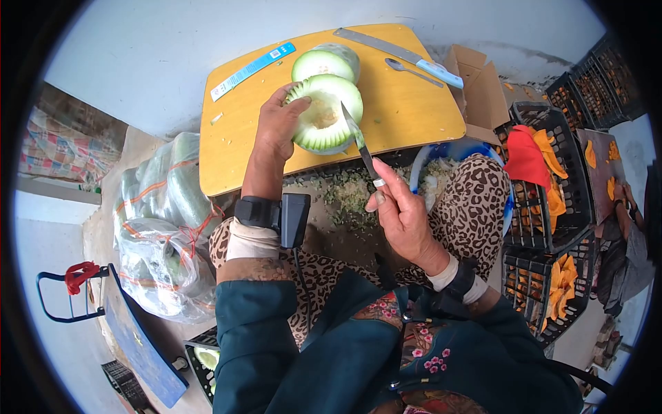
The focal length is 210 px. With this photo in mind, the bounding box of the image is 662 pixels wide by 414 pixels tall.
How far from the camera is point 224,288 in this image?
217mm

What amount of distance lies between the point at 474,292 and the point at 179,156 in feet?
2.628

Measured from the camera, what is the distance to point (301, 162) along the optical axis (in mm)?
384

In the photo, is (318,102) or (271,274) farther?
(318,102)

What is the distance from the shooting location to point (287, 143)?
0.887 ft

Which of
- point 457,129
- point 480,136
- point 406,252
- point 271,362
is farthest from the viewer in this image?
point 480,136

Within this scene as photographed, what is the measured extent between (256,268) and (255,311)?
53 millimetres

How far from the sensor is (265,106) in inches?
10.49

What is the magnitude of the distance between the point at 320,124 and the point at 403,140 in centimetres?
15.9

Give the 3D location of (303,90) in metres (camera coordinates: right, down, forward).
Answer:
(-0.054, -0.187, 0.281)

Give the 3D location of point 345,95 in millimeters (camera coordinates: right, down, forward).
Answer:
(9, -172, 275)

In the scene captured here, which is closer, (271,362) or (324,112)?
(271,362)

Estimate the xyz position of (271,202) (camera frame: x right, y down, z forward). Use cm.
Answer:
(-8.6, -1.4, 26.1)

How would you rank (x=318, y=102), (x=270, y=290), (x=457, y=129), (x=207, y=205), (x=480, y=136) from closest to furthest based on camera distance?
(x=270, y=290)
(x=318, y=102)
(x=457, y=129)
(x=480, y=136)
(x=207, y=205)

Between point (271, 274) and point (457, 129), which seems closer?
point (271, 274)

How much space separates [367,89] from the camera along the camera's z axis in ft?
1.291

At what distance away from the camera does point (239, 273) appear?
8.91 inches

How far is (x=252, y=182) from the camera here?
248mm

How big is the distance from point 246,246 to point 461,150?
68.1cm

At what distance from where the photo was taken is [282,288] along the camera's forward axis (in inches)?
9.76

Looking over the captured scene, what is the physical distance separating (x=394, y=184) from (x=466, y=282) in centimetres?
17.7

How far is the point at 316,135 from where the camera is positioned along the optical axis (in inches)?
10.95

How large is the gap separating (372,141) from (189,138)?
556 mm
